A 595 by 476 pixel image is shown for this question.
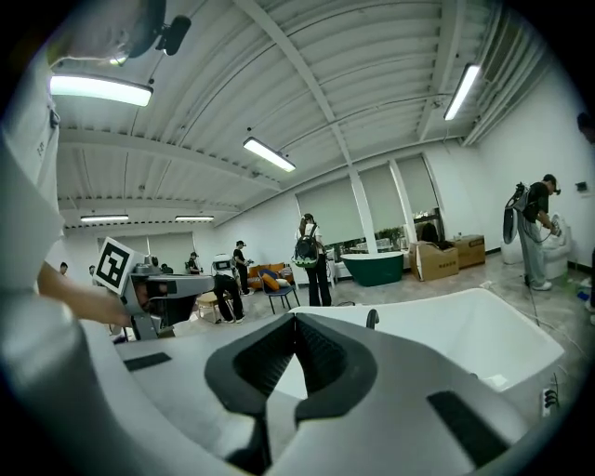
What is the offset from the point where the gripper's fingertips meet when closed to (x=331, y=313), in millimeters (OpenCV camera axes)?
(246, 450, 823)

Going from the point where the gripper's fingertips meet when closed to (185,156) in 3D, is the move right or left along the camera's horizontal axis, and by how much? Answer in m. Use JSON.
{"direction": "left", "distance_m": 1.550}

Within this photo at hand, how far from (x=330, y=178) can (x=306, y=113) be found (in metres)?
1.83

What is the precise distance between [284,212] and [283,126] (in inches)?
90.74

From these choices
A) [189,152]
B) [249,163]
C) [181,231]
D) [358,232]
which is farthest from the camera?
[181,231]

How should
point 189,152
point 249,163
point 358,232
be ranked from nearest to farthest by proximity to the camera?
point 189,152 → point 249,163 → point 358,232

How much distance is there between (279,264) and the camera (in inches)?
148.41

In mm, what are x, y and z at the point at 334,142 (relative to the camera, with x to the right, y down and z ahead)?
(677, -1886, 2254)

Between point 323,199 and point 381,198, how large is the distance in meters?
1.40

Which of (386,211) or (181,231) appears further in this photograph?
(181,231)

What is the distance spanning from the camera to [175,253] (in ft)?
12.50

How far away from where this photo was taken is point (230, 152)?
1.90 metres

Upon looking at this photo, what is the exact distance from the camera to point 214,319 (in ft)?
7.34

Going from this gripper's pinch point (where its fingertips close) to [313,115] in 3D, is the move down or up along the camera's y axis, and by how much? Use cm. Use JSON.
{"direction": "up", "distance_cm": 184.6}

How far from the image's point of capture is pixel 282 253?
12.990 ft

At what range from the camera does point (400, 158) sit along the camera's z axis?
2.44 metres

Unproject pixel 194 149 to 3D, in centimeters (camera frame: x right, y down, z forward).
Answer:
(-150.7, -137.7, 154.7)

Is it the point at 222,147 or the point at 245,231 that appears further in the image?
the point at 245,231

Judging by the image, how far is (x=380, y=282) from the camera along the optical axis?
7.664 ft

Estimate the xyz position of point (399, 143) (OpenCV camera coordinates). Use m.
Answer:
(2.085, -2.058, 2.156)

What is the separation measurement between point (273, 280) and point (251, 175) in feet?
6.84

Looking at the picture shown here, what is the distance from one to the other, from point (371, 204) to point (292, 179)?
200.8cm

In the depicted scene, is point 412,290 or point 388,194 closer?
point 412,290

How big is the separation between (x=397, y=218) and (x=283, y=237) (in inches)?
114.75

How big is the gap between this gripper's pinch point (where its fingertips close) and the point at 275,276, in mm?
2409

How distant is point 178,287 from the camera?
0.17 meters

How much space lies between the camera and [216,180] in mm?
2561
